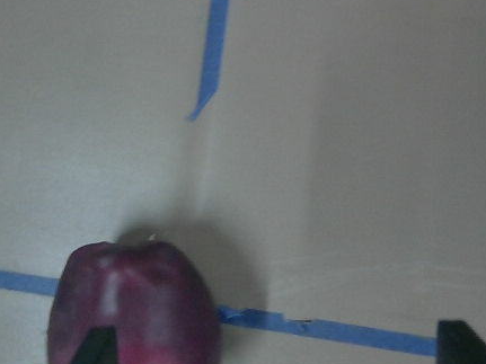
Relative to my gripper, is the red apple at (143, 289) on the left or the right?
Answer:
left
